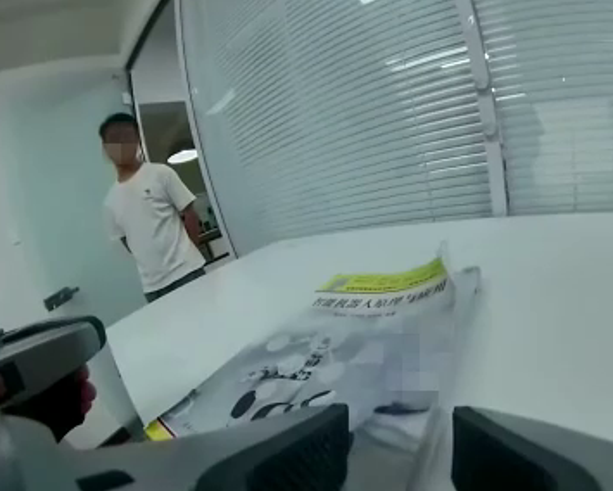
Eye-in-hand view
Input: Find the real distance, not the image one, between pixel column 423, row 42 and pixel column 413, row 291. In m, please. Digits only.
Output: 0.561
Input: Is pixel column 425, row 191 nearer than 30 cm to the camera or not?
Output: No.
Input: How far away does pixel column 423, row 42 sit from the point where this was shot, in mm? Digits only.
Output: 460
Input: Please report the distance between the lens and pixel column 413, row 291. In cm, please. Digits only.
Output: 21.6
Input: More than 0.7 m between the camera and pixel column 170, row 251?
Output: Yes.
